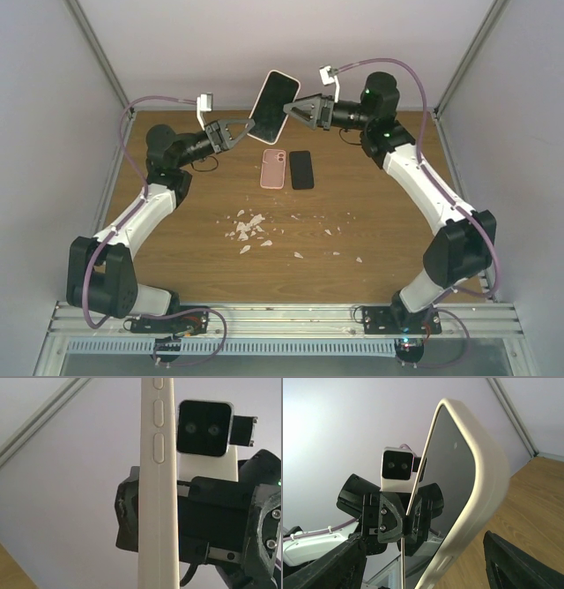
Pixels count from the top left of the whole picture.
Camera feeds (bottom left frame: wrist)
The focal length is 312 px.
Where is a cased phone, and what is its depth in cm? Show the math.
Pixel: (158, 501)
Edges: (139, 518), (176, 518)
Size in pixels = 176 - 139 = 37 px
Physical size: about 1.2 cm
Distance = focal length * physical size / size in pixels = 312 * 1.2 / 37 = 10.1 cm
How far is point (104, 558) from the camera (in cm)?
79.2
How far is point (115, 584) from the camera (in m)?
0.79
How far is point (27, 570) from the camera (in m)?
0.81
